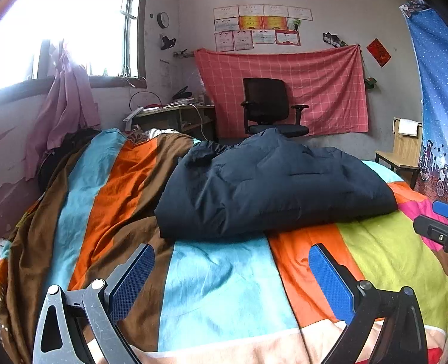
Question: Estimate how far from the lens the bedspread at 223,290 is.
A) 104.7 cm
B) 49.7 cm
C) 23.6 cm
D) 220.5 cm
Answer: C

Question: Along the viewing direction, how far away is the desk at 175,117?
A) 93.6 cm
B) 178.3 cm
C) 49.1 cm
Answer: A

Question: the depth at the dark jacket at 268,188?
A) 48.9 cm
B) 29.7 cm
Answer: B

